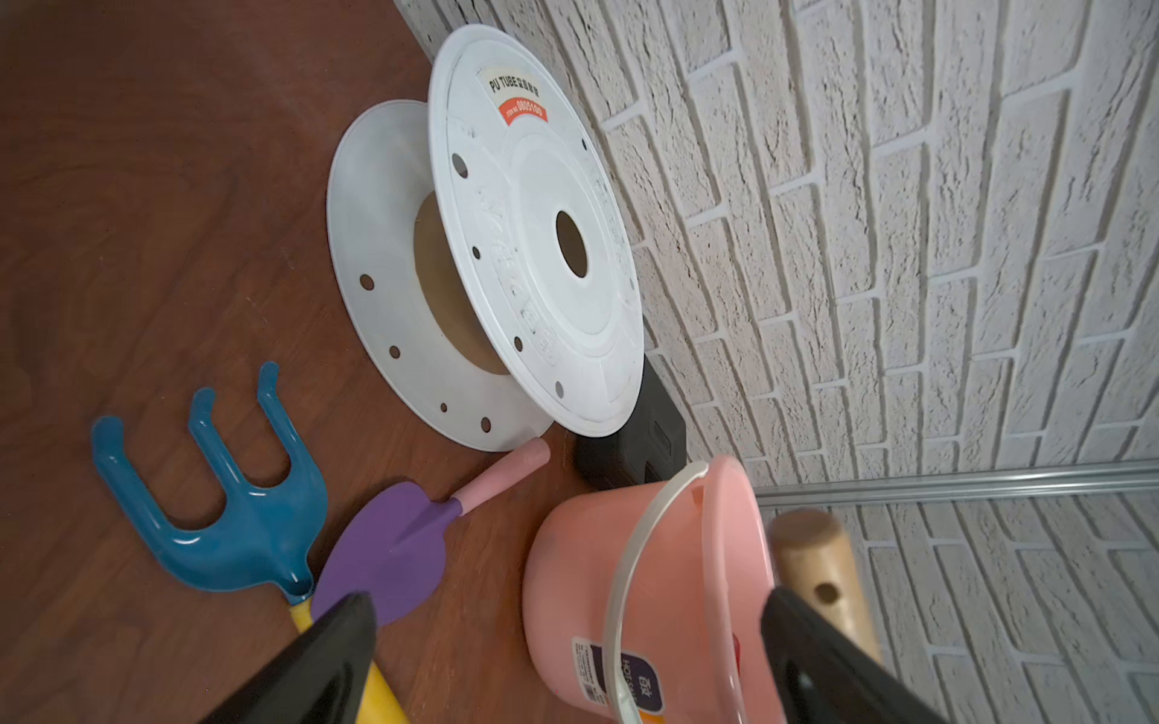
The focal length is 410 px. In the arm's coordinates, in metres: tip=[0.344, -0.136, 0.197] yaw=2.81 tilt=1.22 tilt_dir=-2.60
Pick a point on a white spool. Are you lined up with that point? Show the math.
White spool: pixel (509, 167)
Going straight down, the gripper lands at: (218, 568)
Offset right in the picture: about 0.075 m
Offset up in the picture: about 0.229 m
Picture right, in the arm's axes = (cos(yaw), sin(yaw)) = (cos(2.81), sin(2.81)) = (-0.946, 0.326)
Picture up, in the arm's axes = (-sin(yaw), cos(yaw)) = (-0.326, -0.946)
Move = offset right * picture right + offset up * picture up = 0.075 * (-0.946, 0.326) + 0.229 * (-0.326, -0.946) = (-0.146, -0.192) m
Target = tip + move = (0.344, -0.136) + (-0.146, -0.192) = (0.198, -0.328) m
Distance to move = sqrt((-0.146)^2 + (-0.192)^2) = 0.241 m
Lined up (within 0.02 m)? 0.241 >= 0.02, so no
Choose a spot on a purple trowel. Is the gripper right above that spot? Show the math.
Purple trowel: pixel (388, 559)
Going straight down, the gripper lands at: (218, 568)
Offset right in the picture: about 0.086 m
Offset up in the picture: about -0.002 m
Picture right, in the arm's axes = (cos(yaw), sin(yaw)) = (cos(2.81), sin(2.81)) = (-0.946, 0.326)
Picture up, in the arm's axes = (-sin(yaw), cos(yaw)) = (-0.326, -0.946)
Move = offset right * picture right + offset up * picture up = 0.086 * (-0.946, 0.326) + (-0.002) * (-0.326, -0.946) = (-0.081, 0.030) m
Target = tip + move = (0.344, -0.136) + (-0.081, 0.030) = (0.263, -0.106) m
Distance to move = sqrt((-0.081)^2 + 0.030^2) = 0.086 m
Lined up (within 0.02 m)? 0.086 >= 0.02, so no
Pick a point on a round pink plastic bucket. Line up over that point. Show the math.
Round pink plastic bucket: pixel (649, 566)
Going straight down, the gripper lands at: (218, 568)
Offset right in the picture: about 0.202 m
Offset up in the picture: about -0.010 m
Picture right, in the arm's axes = (cos(yaw), sin(yaw)) = (cos(2.81), sin(2.81)) = (-0.946, 0.326)
Picture up, in the arm's axes = (-sin(yaw), cos(yaw)) = (-0.326, -0.946)
Move = offset right * picture right + offset up * picture up = 0.202 * (-0.946, 0.326) + (-0.010) * (-0.326, -0.946) = (-0.188, 0.075) m
Target = tip + move = (0.344, -0.136) + (-0.188, 0.075) = (0.156, -0.061) m
Distance to move = sqrt((-0.188)^2 + 0.075^2) = 0.202 m
Already lined up (within 0.02 m)? 0.202 >= 0.02, so no
